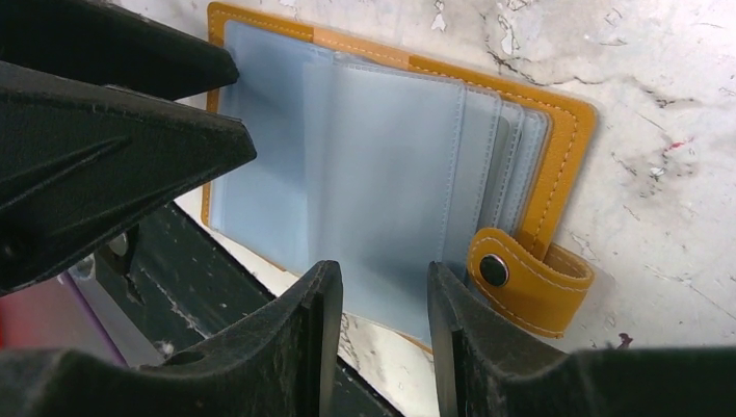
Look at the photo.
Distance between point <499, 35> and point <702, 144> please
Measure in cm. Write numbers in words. six centimetres
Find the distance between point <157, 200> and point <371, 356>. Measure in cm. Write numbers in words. eleven centimetres
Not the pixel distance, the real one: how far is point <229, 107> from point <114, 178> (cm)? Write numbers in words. seven centimetres
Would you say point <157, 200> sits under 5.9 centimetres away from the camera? no
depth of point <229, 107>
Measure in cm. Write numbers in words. twenty centimetres
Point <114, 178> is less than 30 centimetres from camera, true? yes
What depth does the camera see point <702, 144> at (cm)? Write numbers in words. ten centimetres
